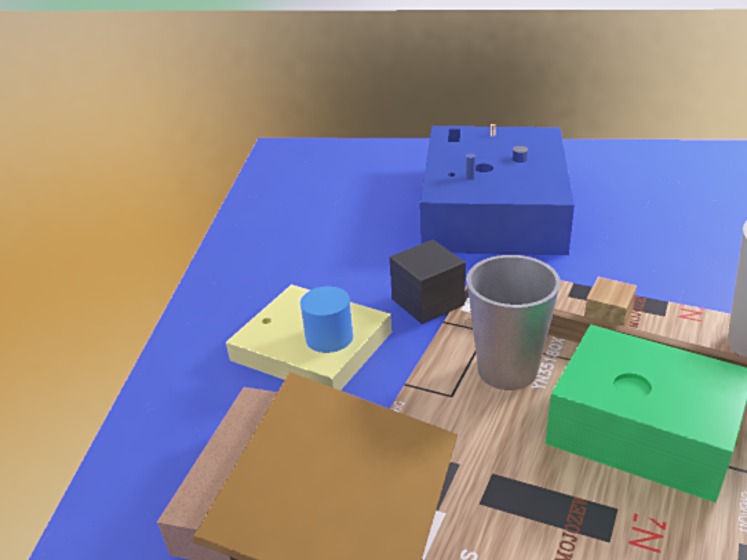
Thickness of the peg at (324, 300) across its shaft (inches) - 1.5 in
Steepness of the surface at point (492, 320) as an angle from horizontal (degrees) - 83 degrees
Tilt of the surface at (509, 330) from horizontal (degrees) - 83 degrees
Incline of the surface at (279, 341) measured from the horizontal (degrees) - 0 degrees
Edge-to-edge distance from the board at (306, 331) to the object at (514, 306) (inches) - 3.2 in
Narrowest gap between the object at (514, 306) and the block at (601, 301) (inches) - 2.0 in
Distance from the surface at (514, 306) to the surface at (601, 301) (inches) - 4.6 in
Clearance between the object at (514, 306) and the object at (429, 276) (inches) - 2.3 in
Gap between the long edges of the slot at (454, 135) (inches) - 0.5 in
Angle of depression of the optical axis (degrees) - 34 degrees
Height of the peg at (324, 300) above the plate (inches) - 1.4 in
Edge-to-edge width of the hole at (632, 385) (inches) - 1.0 in
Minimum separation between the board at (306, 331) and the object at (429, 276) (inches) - 0.9 in
